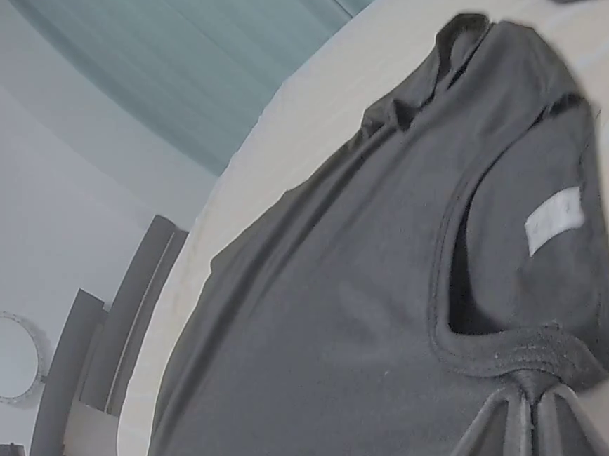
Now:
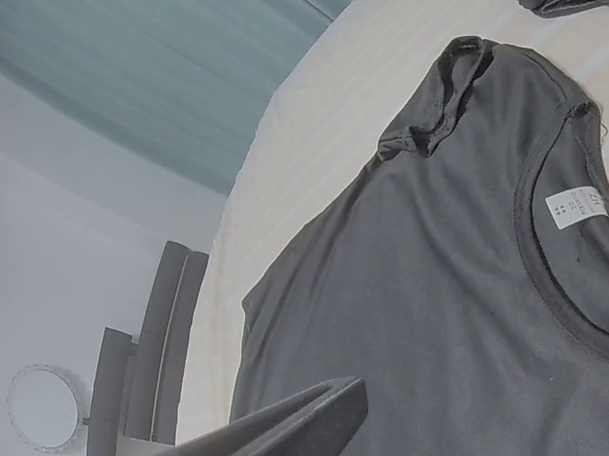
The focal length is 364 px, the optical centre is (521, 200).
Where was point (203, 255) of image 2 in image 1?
[184, 233]
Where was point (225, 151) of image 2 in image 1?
[228, 132]
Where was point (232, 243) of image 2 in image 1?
[212, 220]
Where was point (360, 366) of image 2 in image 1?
[294, 358]
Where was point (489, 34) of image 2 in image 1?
[499, 21]
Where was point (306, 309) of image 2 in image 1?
[257, 289]
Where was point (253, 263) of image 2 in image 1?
[224, 239]
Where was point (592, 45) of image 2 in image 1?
out of view
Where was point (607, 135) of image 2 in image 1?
out of view
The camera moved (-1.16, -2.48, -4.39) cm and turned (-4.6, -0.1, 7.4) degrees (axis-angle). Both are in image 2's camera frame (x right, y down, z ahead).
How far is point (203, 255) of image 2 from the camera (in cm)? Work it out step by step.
Same point in image 1: (184, 233)
Lens distortion: too large to triangulate
Estimated depth: about 188.8 cm
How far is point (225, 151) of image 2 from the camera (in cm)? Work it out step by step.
Same point in image 1: (228, 132)
Lens distortion: too large to triangulate
Estimated depth: about 189.7 cm
